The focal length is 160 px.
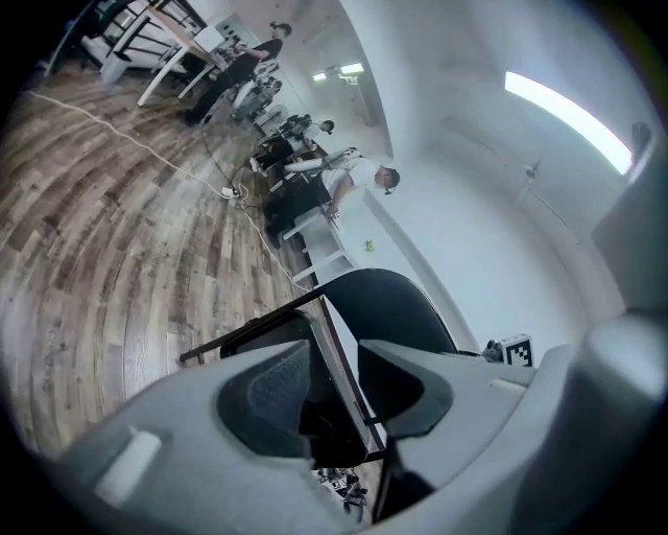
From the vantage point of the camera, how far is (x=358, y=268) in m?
2.14

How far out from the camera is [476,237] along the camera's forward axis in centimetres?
153.2

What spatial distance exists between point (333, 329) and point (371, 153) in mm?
3218

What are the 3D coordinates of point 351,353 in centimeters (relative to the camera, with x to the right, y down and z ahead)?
(22.8, 112.0, 184.3)

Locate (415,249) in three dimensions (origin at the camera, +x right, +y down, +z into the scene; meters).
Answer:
(1.055, -0.211, 1.870)

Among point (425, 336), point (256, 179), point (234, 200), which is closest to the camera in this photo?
point (425, 336)

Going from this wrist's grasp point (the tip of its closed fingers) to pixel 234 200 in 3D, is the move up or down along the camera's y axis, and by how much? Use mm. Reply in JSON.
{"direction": "up", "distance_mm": 802}

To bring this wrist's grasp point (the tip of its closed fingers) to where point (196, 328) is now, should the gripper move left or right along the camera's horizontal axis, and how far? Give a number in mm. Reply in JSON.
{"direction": "left", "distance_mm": 733}

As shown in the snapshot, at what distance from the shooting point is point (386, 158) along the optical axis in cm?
236.2

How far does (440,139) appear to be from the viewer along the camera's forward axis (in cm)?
203.9

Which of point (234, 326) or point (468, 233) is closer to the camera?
point (234, 326)

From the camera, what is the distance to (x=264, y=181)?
8.984ft

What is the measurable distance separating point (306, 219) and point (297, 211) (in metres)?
0.31

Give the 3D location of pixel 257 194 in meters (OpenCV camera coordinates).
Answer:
(-1.164, -1.087, 2.163)

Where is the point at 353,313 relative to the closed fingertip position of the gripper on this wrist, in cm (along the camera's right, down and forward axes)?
(4.0, 6.2, 25.3)

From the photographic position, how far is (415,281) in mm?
1794

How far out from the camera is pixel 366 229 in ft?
7.66

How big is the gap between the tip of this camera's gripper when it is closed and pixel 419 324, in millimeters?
274

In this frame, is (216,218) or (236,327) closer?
(236,327)

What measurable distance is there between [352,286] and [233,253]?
1.22 meters

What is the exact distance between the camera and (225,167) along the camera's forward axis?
1647mm

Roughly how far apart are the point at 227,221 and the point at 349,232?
5.590ft

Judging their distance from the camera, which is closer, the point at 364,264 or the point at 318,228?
the point at 364,264

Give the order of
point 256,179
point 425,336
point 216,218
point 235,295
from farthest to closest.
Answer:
1. point 256,179
2. point 216,218
3. point 235,295
4. point 425,336

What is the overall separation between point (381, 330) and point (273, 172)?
449.9cm

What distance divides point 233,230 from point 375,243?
5.816 feet

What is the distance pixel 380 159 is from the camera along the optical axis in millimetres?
2425
